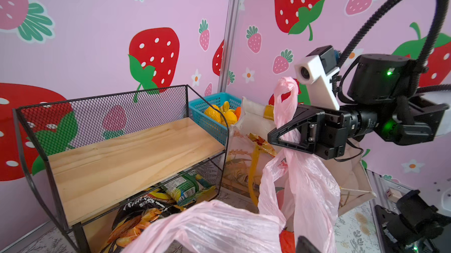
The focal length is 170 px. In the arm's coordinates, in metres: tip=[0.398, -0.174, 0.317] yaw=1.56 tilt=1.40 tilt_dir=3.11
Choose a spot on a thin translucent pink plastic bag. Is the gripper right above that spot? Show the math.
Thin translucent pink plastic bag: pixel (312, 184)
Spot straight below the gripper: below the picture
Gap right in the picture ≈ 0.151 m
Gap up in the picture ≈ 0.141 m
Picture right, in the arm's axes = (cos(yaw), sin(yaw)) = (cos(1.56), sin(1.56)) = (0.011, 1.000)
Picture up, in the arm's axes = (-sin(yaw), cos(yaw)) = (-1.000, 0.011)
Move = gap right · picture right + gap up · picture up = 0.151 · (0.011, 1.000) + 0.141 · (-1.000, 0.011) = (-0.139, 0.153) m
Goal = tip + move = (0.398, -0.174) + (-0.139, 0.153) = (0.259, -0.021) m
Length of the move = √((-0.139)² + 0.153²) = 0.207 m
Lined up (within 0.02 m)? 0.207 ≥ 0.02, so no
